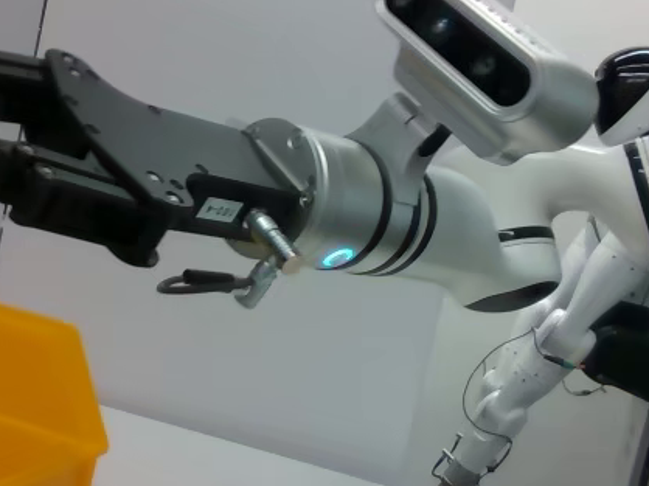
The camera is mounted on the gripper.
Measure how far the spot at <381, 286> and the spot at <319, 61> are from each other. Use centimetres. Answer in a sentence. The spot at <319, 61> lies at a distance from the spot at <381, 286> of about 20.1 cm.
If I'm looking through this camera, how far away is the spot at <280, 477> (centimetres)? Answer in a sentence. From where the picture was taken, the spot at <280, 477> is about 73.8 cm away.
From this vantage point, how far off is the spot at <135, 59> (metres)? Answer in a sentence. Relative to the camera, the spot at <135, 59> sits at a depth of 0.833 m.
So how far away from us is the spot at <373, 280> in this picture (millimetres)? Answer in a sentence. The spot at <373, 280> appears at a camera distance of 823 mm.
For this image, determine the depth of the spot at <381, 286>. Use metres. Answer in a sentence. The spot at <381, 286> lies at roughly 0.823 m from the camera.
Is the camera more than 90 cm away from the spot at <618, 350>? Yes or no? Yes.
